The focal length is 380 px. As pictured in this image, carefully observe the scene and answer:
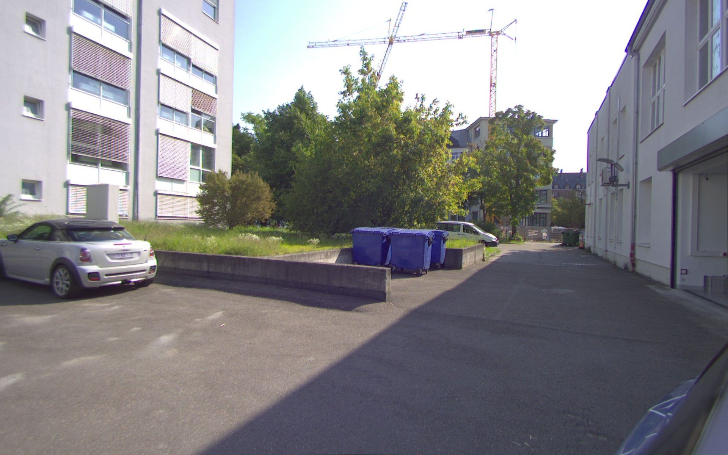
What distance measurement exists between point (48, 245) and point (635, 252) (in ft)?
58.9

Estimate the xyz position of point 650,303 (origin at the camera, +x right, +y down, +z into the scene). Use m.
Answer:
(6.09, 1.62, 7.86)

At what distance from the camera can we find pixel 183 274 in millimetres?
8928

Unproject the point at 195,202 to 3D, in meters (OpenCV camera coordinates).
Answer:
(-9.76, -1.17, 22.40)

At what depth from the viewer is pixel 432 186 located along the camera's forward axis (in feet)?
52.1

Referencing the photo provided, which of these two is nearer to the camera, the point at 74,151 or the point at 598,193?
the point at 74,151

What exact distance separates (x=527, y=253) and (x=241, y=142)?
117 ft

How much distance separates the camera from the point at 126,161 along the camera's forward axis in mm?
18224

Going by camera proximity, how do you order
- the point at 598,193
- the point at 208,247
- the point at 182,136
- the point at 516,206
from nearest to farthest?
the point at 208,247
the point at 182,136
the point at 598,193
the point at 516,206

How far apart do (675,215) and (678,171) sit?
1.17m

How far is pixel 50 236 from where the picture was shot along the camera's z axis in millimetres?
6770

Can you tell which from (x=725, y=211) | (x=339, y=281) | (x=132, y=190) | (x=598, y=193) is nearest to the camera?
(x=339, y=281)

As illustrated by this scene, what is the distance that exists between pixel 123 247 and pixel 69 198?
11506 mm

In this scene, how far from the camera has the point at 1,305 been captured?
6.11 m

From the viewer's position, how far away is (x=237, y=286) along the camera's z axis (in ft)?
25.0

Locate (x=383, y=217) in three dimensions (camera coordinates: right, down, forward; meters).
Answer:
(1.28, -0.27, 19.79)

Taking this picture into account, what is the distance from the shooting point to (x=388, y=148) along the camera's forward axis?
15429mm

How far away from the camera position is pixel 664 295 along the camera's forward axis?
29.5ft

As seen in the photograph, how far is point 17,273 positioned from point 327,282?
623 cm

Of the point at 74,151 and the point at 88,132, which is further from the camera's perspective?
the point at 88,132

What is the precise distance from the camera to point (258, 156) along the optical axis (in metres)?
33.2

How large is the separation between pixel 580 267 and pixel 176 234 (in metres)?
15.3

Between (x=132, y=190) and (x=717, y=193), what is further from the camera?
(x=132, y=190)
